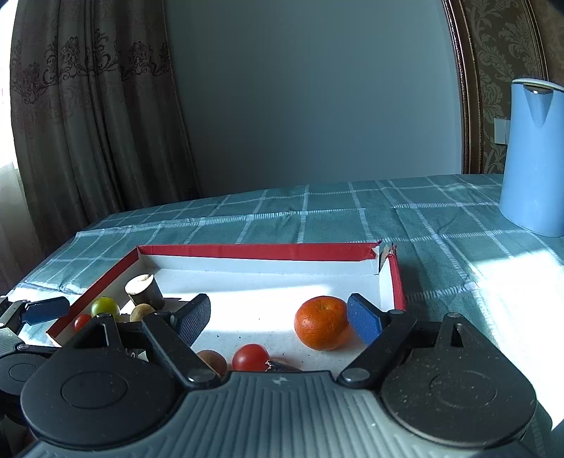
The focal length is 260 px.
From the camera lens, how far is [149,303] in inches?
9.50

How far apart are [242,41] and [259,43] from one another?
0.289 ft

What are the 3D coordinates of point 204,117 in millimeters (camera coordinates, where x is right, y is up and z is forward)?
(-357, 561, 1147)

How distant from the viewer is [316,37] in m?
0.80

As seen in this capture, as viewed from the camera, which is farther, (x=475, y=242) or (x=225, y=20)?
(x=225, y=20)

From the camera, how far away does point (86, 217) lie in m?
0.79

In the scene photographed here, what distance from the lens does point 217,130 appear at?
1.15m

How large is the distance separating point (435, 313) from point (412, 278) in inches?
2.10

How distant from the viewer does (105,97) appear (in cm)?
75.8

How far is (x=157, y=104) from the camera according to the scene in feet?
3.44

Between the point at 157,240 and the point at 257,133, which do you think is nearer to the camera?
the point at 157,240

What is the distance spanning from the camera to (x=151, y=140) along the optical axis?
1050 mm

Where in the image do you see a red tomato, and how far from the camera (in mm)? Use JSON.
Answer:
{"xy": [250, 358], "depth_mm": 169}

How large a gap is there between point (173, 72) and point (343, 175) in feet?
3.24

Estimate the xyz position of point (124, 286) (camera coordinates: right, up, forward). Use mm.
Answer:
(-202, -68, 300)

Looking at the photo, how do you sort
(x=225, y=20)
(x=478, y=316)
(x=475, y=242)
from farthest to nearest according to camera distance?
(x=225, y=20), (x=475, y=242), (x=478, y=316)

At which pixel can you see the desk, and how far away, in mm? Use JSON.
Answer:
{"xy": [317, 215], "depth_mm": 414}

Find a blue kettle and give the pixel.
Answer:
[532,159]

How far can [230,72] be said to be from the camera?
99.7 centimetres

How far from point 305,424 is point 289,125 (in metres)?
1.09
